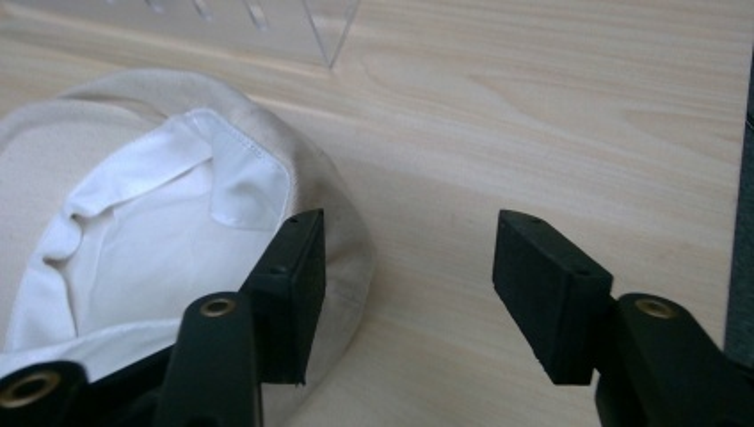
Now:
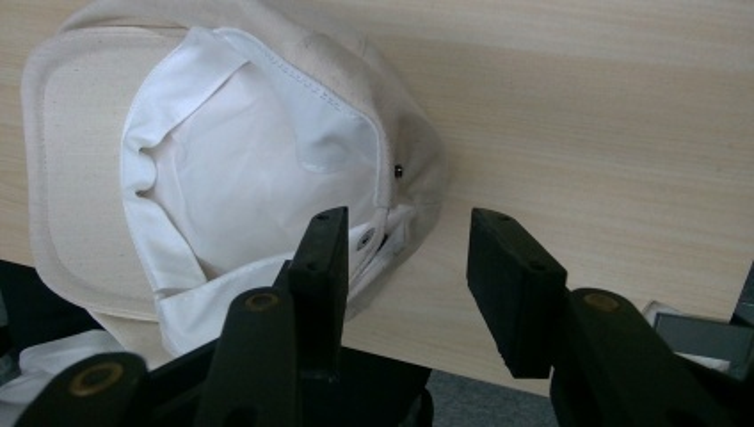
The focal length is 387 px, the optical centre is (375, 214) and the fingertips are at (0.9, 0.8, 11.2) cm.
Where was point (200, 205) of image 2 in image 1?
[109, 284]
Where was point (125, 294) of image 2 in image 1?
out of view
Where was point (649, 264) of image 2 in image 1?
out of view
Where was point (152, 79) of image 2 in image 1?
[117, 155]
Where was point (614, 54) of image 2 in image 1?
[545, 202]
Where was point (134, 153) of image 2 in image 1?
[64, 219]
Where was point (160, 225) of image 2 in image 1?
[54, 300]
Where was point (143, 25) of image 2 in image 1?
[128, 107]
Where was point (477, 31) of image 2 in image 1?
[426, 166]
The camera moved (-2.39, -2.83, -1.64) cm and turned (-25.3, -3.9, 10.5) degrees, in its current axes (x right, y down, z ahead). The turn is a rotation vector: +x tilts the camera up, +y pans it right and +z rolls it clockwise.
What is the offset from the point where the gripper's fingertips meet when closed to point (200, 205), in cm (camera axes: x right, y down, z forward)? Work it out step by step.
Same point in image 1: (109, 284)
Lens distortion: small
Corrected for the turn = (109, 284) rotated by (25.3, 3.9, -10.5) degrees = (149, 155)
Parallax in x = 149 - 200 = -51 px
Pixels from centre = 149 - 375 = -226 px
Depth = (focal length * move right - pixels from centre * move ahead) / parallax = (387 * (-2.39) - (-226) * (-1.64)) / (-51) = (-924.93 - 370.64) / (-51) = -1295.57 / (-51) = 25.4 cm
Right of the camera = (x - centre x) * depth / focal length = (200 - 375) * 25.4 / 387 = -11.5 cm
Down from the camera = (y - centre y) * depth / focal length = (205 - 214) * 25.4 / 387 = -0.6 cm
Offset = (right, down, depth) - fingertips = (-11.5, -0.6, 25.4) - (0.9, 0.8, 11.2) = (-12.4, -1.4, 14.2) cm
Between the fingers? no
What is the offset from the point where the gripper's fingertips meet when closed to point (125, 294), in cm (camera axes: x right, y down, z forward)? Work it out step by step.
Same point in image 1: out of view, so can't triangulate
Depth ≈ 25.6 cm
Right of the camera ≈ -16.7 cm
Down from the camera ≈ 5.3 cm
Offset = (right, down, depth) - fingertips = (-16.7, 5.3, 25.6) - (0.9, 0.8, 11.2) = (-17.6, 4.5, 14.4) cm
Between the fingers? no
